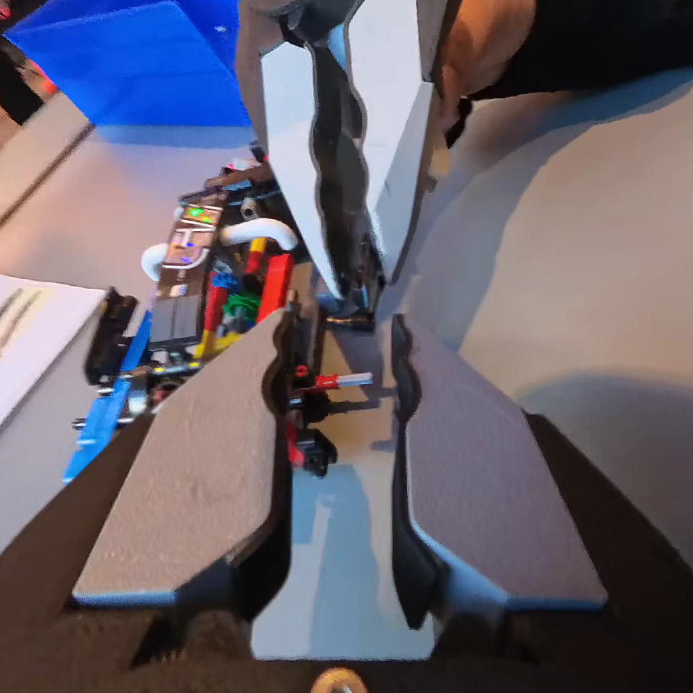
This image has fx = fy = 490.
The distance between the camera and the blue bin near 142,46 comes out to 401 mm.
The distance between the camera and the spot at 467,538 comes out to 70 mm.
The distance between the camera and the spot at 651,119 comes out to 264 mm.
The distance between the camera and the spot at 4,221 comes out to 489 mm.
The distance between the camera and the spot at 435,158 comes out to 196 mm.
The distance between the camera and the spot at 260,257 comes out to 266 mm.
The spot at 239,301 is at a depth of 239 mm.
The spot at 374,336 has a depth from the camera of 239 mm.
